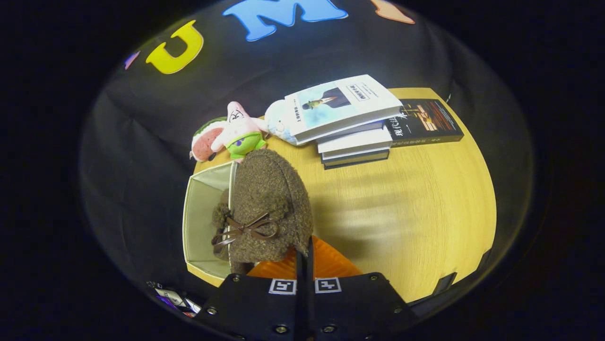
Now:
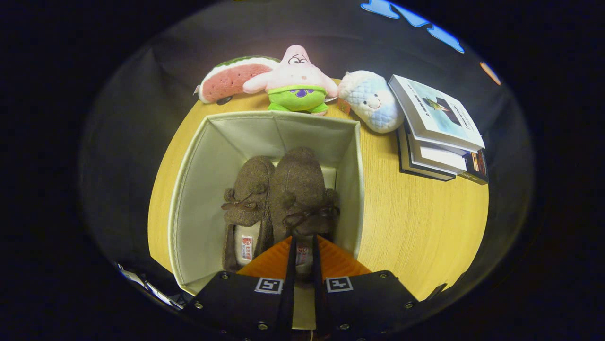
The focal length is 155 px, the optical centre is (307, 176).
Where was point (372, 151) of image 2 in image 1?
[299, 161]
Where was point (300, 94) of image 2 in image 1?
[238, 144]
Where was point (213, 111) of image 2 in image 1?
[207, 165]
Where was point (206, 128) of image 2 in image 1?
[192, 183]
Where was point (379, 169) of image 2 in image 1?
[305, 174]
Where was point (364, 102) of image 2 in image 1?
[276, 130]
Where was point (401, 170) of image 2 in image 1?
[325, 168]
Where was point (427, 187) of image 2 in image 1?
[361, 172]
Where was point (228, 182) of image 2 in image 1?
[213, 206]
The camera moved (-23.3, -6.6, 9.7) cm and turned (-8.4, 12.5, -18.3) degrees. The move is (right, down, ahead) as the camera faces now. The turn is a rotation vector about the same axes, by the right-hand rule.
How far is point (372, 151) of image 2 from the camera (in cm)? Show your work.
In image 1: (299, 161)
Lens distortion: too large to triangulate
Depth ≈ 32.7 cm
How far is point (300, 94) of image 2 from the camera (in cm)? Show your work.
In image 1: (238, 144)
Lens distortion: too large to triangulate
Depth ≈ 27.0 cm
